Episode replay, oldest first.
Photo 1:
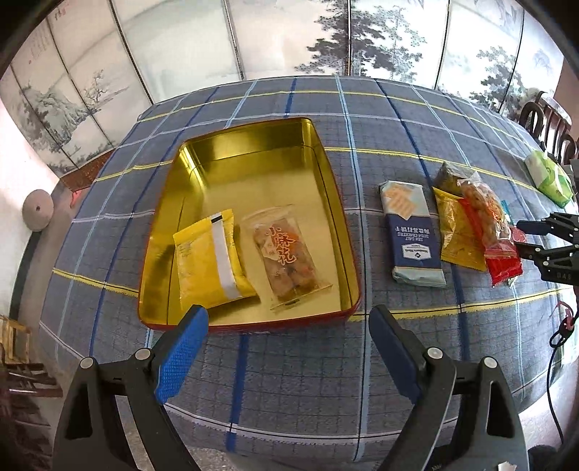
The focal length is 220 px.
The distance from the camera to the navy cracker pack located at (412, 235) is 7.5 in.
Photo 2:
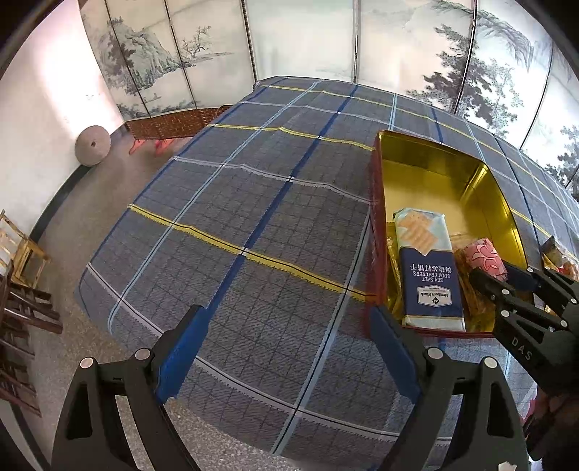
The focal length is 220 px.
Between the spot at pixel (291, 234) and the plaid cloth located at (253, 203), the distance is 2.4 in.
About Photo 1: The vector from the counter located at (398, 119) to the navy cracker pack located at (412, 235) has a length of 10.3 in.
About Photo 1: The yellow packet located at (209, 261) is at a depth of 7.5 in.
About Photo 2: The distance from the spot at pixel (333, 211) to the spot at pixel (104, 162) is 103.6 in.
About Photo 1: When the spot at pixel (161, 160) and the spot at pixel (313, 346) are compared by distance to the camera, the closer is the spot at pixel (313, 346).
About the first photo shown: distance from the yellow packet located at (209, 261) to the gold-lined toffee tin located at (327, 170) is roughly 5.5 in
